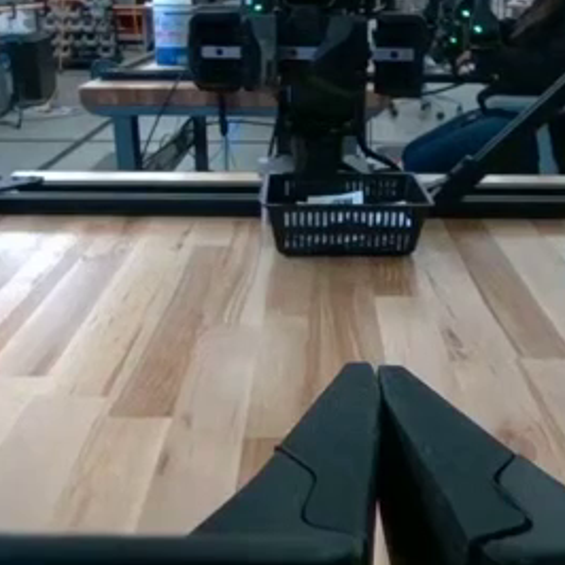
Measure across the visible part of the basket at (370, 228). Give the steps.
Actual span ~ 15.3 cm
Opposite edges: (271, 216), (426, 213)
Span in the image = sqrt((426 - 271)**2 + (216 - 213)**2) = 155 px
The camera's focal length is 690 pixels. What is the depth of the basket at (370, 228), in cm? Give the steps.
Depth = focal length * actual span / span in the image = 690 * 15.3 / 155 = 68.1 cm
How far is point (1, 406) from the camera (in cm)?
42.7
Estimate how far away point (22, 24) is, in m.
4.469
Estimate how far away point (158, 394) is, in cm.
44.3
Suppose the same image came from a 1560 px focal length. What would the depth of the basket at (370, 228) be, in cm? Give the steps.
Depth = focal length * actual span / span in the image = 1560 * 15.3 / 155 = 154.0 cm
